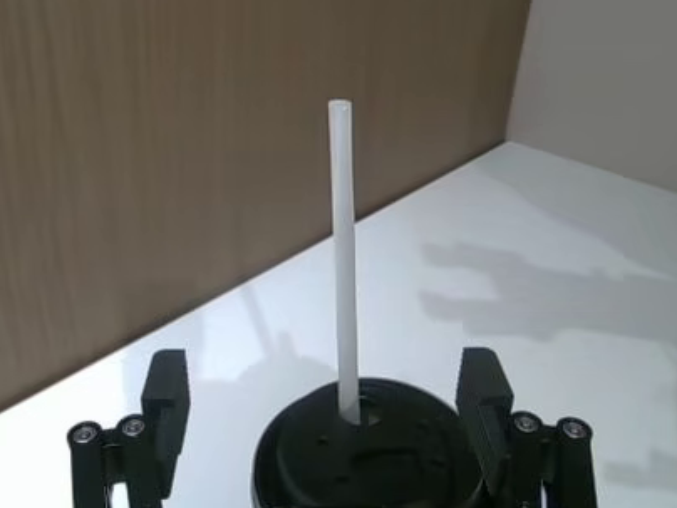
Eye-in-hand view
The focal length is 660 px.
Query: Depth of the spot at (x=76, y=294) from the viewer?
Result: ~388 millimetres.
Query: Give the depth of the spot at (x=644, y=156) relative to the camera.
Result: ~699 millimetres.
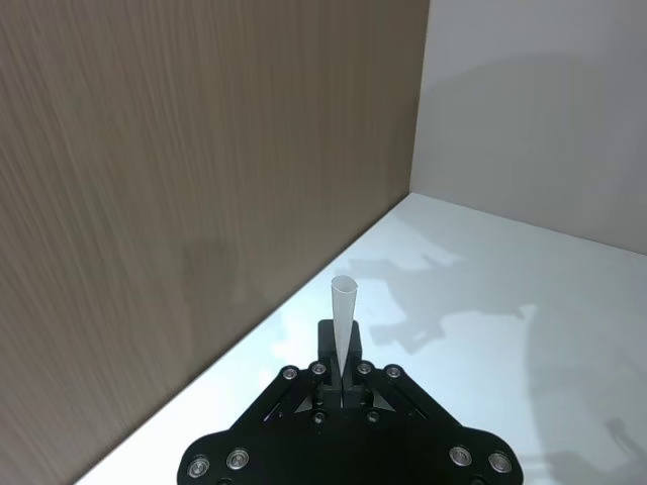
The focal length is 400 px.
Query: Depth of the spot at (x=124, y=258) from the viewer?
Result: ~308 millimetres.
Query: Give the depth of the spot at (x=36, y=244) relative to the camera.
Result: ~252 millimetres.
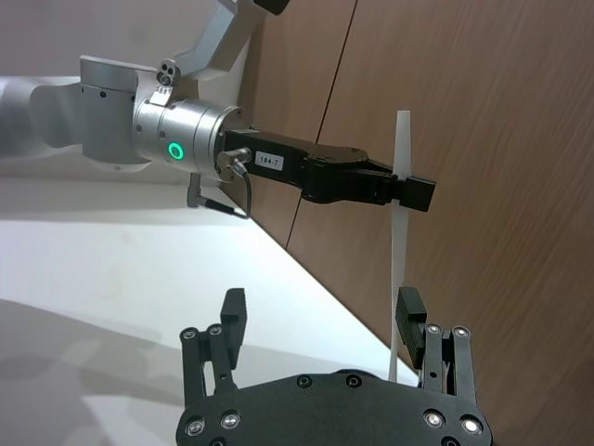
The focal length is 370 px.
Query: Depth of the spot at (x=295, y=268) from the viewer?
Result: ~722 millimetres.
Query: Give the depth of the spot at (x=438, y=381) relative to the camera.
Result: ~126 millimetres.
